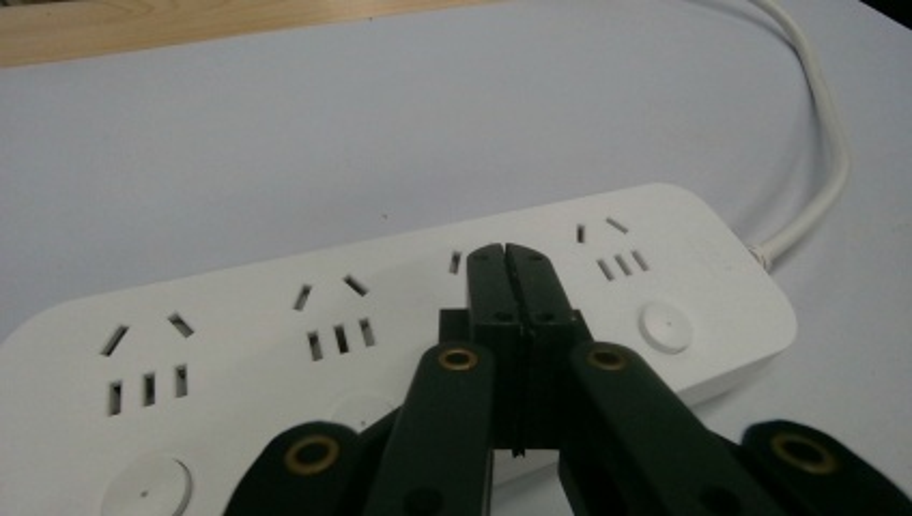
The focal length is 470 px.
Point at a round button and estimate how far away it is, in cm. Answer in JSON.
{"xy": [665, 327], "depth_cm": 12.7}
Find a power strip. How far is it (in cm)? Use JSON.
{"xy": [160, 375], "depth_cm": 10.3}
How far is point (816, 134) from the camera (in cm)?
25.2
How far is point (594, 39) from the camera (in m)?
0.282
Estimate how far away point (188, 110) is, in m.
0.201
